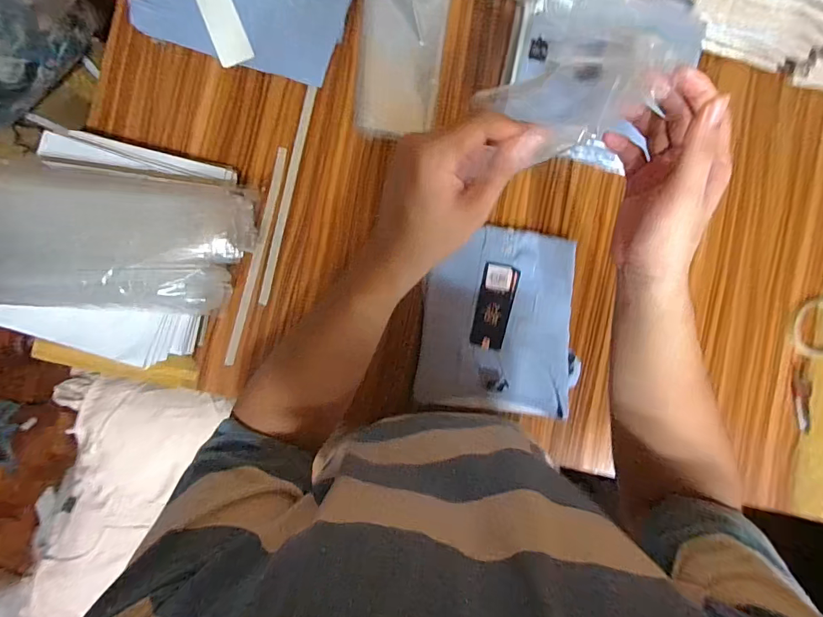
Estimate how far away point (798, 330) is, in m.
0.648
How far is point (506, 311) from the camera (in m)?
0.601
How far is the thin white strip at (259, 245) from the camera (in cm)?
61.5
